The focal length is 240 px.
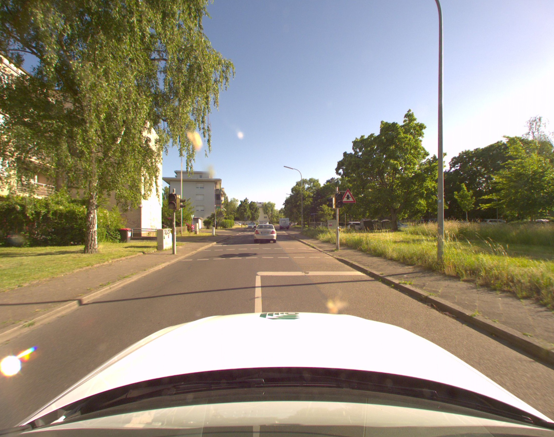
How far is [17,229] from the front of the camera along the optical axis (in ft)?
45.0

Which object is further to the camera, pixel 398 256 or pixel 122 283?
pixel 398 256

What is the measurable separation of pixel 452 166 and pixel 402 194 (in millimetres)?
35182

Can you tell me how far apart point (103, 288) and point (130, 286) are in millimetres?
583

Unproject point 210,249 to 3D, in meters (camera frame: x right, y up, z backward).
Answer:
(-4.07, -1.88, -14.57)

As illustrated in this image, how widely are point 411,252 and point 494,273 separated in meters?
3.03

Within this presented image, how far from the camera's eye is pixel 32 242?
45.8 ft

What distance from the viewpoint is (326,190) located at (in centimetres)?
4584

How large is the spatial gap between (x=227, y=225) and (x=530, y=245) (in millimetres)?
52778

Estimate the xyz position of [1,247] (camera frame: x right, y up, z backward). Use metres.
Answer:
(-15.69, -1.64, -13.55)

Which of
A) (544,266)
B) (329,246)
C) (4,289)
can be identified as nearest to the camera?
(4,289)

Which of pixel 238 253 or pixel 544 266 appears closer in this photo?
pixel 544 266

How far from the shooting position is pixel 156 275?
7.44 meters

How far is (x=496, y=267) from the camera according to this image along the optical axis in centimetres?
555

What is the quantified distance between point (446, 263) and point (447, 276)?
1.94 feet

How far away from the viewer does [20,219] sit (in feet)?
44.5

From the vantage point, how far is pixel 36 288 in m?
5.56

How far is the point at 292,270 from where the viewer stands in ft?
25.3

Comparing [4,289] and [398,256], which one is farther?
[398,256]

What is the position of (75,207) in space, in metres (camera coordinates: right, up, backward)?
(-13.58, 0.71, -16.08)

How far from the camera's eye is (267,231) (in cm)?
1701

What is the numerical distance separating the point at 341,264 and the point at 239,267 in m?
3.77

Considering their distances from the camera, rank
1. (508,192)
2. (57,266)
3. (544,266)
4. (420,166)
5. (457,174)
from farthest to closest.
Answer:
(457,174), (420,166), (508,192), (57,266), (544,266)
